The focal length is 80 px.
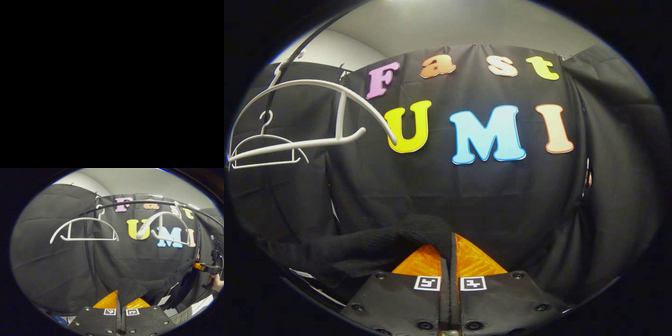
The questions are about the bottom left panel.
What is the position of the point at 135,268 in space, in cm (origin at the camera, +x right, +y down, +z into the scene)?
(30.3, 25.1, 92.4)

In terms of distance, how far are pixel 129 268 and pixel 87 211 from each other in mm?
872

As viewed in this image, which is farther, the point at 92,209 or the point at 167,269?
the point at 167,269

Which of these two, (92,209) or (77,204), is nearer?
(92,209)

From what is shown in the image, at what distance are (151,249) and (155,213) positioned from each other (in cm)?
61.4

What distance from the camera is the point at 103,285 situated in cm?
110.3

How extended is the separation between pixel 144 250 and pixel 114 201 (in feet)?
3.389

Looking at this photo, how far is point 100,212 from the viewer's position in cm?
101.9

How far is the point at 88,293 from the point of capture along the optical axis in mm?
841

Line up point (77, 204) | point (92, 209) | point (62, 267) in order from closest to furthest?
point (92, 209) < point (62, 267) < point (77, 204)

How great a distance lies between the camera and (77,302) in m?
0.670

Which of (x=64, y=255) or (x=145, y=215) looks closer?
(x=64, y=255)

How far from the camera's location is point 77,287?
0.737 metres

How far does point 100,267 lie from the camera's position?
1079 mm

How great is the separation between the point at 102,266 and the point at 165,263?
2.861 ft

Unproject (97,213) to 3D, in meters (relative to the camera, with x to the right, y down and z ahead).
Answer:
(-0.244, -0.691, 1.023)

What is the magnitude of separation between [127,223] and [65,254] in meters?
0.873

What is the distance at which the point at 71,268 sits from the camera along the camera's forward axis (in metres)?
0.701

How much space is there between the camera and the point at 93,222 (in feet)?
3.448

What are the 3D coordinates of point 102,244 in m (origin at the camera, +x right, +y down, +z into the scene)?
(-0.133, -0.116, 1.030)

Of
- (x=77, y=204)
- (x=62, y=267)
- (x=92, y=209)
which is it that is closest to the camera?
(x=92, y=209)

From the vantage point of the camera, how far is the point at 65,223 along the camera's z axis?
64.2cm

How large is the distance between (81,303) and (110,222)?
135.5 cm
